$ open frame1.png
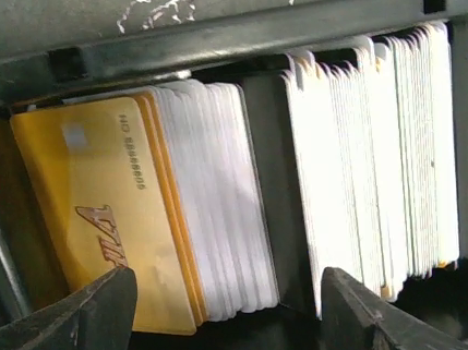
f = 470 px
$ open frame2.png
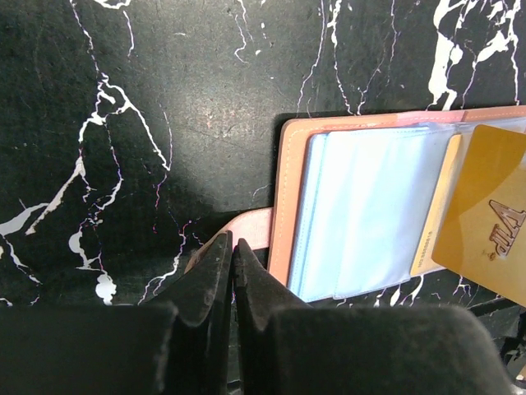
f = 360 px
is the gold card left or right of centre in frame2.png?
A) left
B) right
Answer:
B
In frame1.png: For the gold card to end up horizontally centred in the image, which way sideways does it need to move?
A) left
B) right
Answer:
B
